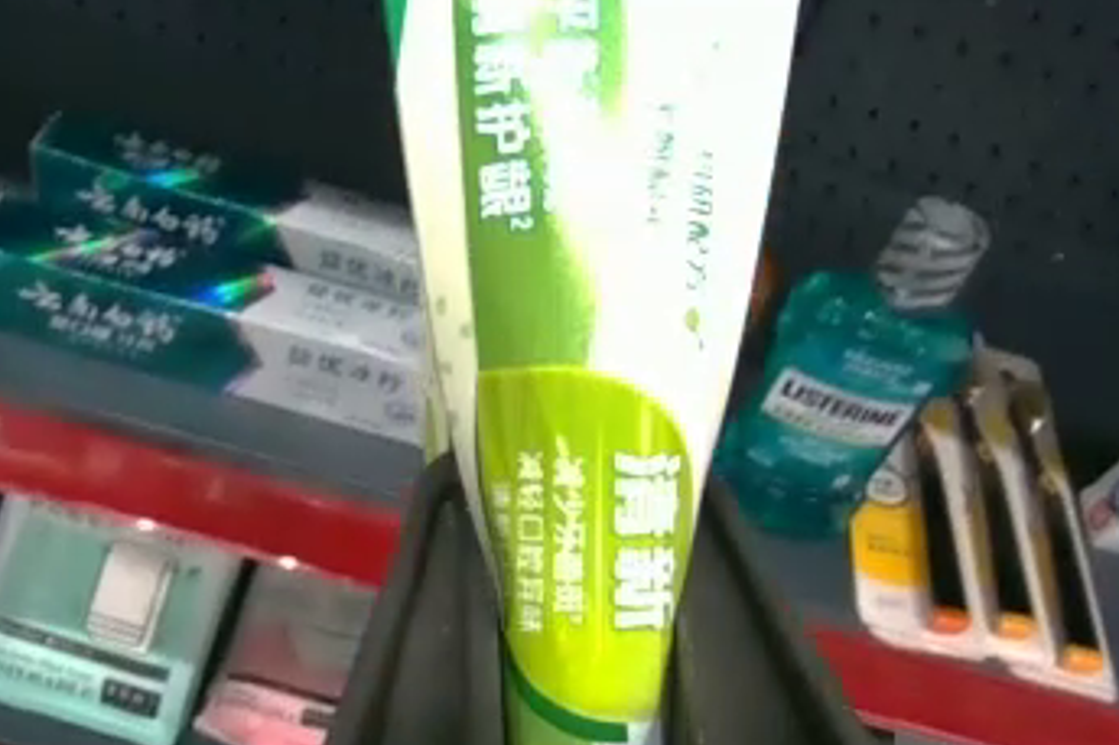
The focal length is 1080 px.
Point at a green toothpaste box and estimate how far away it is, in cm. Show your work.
Position in the image: (200, 317)
Edges: (183, 383), (218, 251)
Size in the image = √((218 - 183)² + (383 - 251)²) = 137 px
Actual size ≈ 6.2 cm
Distance = focal length × actual size / size in the image = 1080 × 6.2 / 137 = 48.9 cm
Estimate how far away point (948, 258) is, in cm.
39.0
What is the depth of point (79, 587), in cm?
81.1
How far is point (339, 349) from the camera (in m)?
0.469
